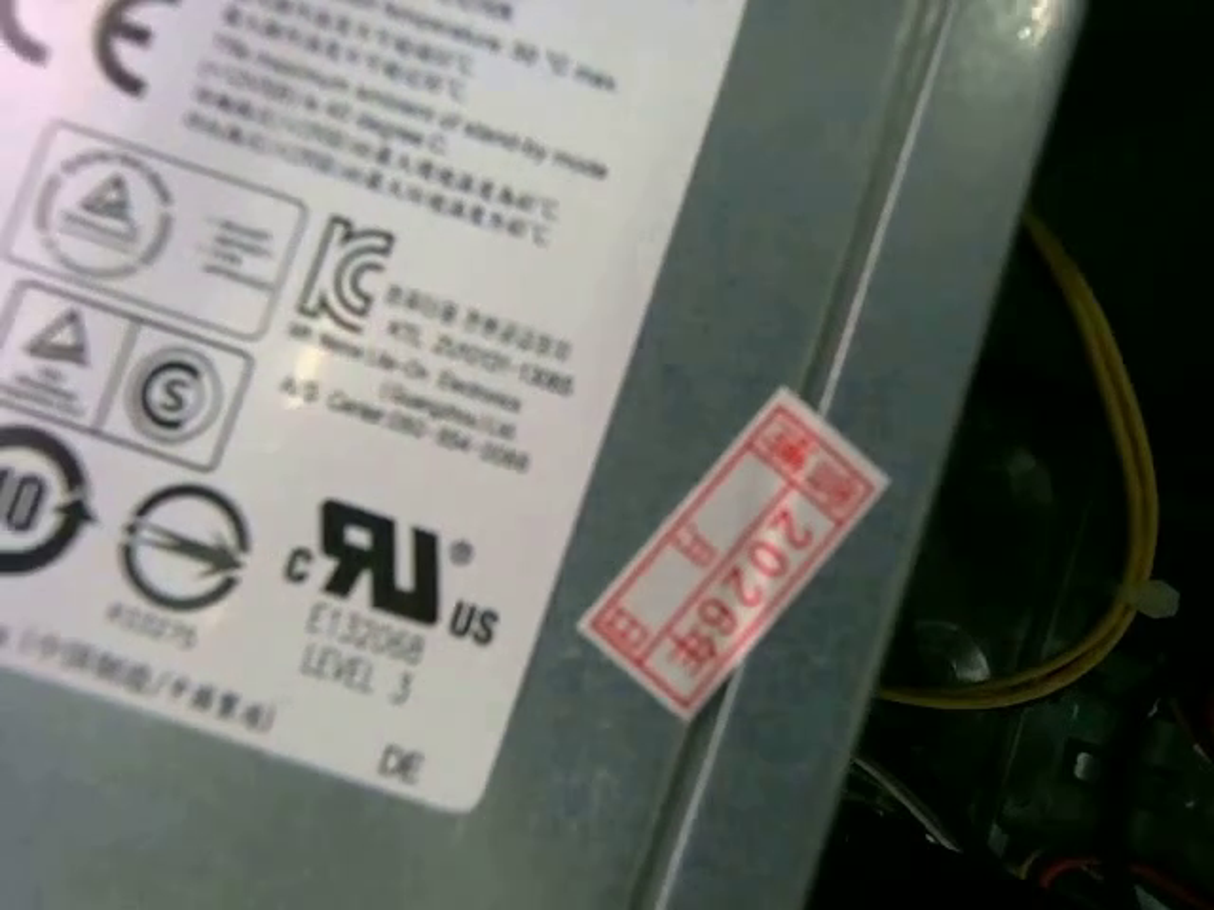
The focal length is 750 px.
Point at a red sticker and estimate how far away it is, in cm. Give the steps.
Location: (755, 529)
Opposite edges: (632, 674), (837, 435)
Size in the image = sqrt((837 - 632)**2 + (674 - 435)**2) = 315 px
Real size ~ 1.5 cm
Distance from the camera = focal length * real size / size in the image = 750 * 1.5 / 315 = 3.6 cm
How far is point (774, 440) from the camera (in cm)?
3.6
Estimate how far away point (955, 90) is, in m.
0.037
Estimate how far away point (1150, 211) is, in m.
0.105
